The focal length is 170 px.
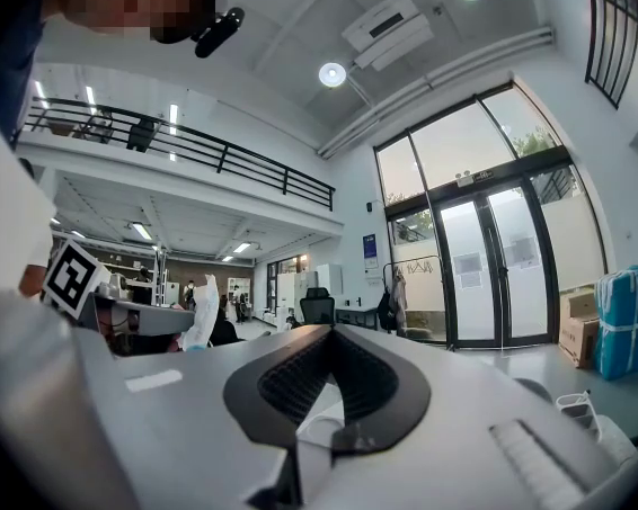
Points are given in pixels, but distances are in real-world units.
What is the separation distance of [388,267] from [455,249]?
3.684ft

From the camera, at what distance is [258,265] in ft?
20.077

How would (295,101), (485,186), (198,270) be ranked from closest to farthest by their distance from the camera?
(485,186)
(295,101)
(198,270)

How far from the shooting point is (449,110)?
1.989 m

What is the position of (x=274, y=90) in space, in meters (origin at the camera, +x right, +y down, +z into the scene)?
(-1.103, -3.661, 2.825)

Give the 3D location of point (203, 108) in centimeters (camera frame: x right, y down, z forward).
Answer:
(-221.4, -262.0, 219.4)

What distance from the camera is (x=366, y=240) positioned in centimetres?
306.0

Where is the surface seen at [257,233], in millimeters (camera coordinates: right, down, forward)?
(-1482, -501, 3992)

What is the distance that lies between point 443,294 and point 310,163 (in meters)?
3.735

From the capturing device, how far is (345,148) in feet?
12.303

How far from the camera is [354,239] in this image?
3.285 m

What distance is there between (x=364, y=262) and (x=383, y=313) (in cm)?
97.7

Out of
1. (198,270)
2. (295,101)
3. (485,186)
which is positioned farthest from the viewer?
(198,270)

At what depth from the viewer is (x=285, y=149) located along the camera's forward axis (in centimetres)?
325.9

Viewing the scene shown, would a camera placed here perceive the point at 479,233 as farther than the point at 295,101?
No

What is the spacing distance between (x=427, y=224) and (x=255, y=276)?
18.665 feet

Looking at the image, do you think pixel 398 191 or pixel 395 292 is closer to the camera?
pixel 395 292

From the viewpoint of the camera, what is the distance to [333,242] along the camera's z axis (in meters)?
3.752

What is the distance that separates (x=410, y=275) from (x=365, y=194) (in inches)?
70.34

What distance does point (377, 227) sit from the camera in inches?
114.73

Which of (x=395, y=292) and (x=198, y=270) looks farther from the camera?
(x=198, y=270)

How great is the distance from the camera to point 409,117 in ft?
8.008

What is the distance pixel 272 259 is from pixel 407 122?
17.848 ft
